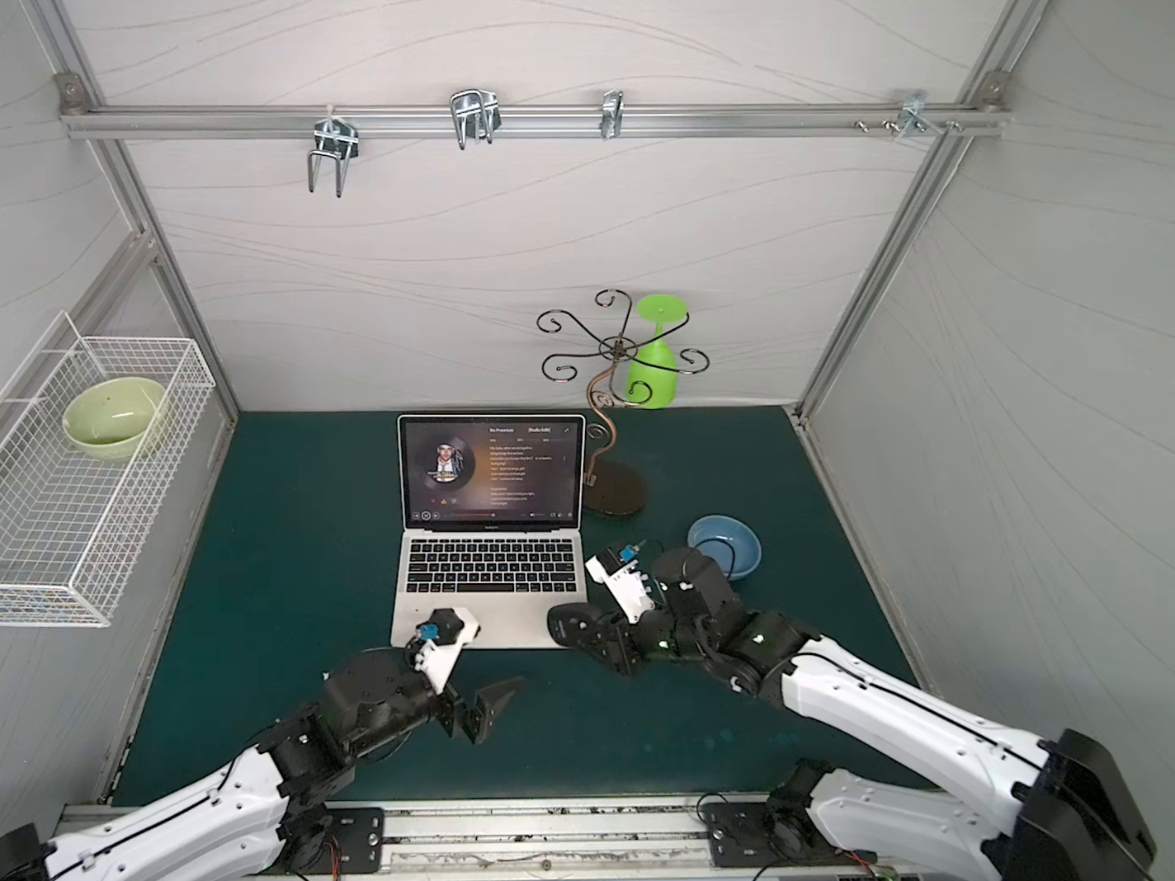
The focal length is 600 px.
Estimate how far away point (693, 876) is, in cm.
73.3
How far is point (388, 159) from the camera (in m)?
0.888
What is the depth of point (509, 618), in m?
0.975
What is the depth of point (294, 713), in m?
0.636
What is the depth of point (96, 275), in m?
0.854
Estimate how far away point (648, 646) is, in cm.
70.5
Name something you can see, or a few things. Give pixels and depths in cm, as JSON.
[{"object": "green bowl", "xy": [108, 420], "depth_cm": 74.9}, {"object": "small metal hook", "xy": [611, 113], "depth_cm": 80.6}, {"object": "white wire basket", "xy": [49, 506], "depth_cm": 69.9}, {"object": "aluminium top rail", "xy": [78, 120], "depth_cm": 78.5}, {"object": "metal hook", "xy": [912, 115], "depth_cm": 78.4}, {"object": "green plastic goblet", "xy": [650, 375], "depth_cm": 98.0}]
